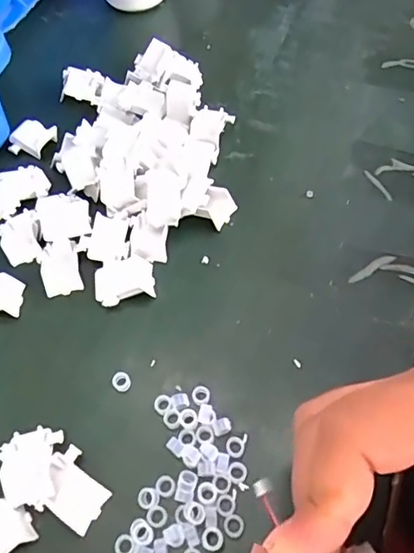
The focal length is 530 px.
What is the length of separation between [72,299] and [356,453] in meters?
0.19

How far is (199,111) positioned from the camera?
1.204 ft

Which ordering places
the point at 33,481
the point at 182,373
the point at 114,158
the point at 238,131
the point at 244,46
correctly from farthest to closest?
the point at 244,46 > the point at 238,131 > the point at 114,158 > the point at 182,373 > the point at 33,481

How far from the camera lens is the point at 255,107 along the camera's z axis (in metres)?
0.38

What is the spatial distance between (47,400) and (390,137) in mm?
273

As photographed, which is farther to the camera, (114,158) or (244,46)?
(244,46)

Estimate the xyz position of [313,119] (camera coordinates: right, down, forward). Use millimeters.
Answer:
(76, -112, 375)

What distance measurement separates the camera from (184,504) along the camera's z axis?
0.818 ft

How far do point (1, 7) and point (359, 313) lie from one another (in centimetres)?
36.0

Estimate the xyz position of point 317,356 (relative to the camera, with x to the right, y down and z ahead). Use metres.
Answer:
(0.058, 0.041, 0.289)

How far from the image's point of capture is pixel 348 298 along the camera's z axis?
0.30m

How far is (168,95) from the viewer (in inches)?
14.28

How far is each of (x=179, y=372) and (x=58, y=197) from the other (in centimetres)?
13.6

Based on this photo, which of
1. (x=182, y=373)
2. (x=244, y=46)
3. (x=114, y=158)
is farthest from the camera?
(x=244, y=46)

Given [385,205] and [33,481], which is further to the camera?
[385,205]

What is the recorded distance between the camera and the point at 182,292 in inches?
12.16

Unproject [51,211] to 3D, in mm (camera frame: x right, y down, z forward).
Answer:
(-98, -40, 328)

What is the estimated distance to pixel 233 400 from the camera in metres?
0.28

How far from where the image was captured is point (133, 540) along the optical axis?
0.24 meters

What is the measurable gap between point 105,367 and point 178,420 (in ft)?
0.16

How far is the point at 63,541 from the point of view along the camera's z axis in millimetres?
249

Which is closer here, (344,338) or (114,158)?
(344,338)

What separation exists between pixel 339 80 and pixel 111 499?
317mm
